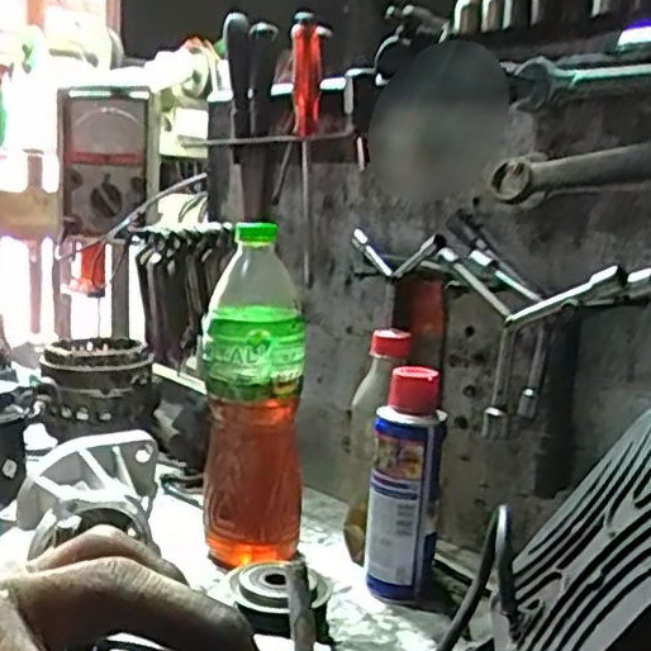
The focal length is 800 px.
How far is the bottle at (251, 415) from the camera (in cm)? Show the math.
Opposite edges: (249, 221), (249, 564)
Physical span ≈ 27.5 cm
Span in pixels = 564 - 221 = 343 px
Depth = focal length · physical span / span in pixels = 800 · 27.5 / 343 = 64.1 cm
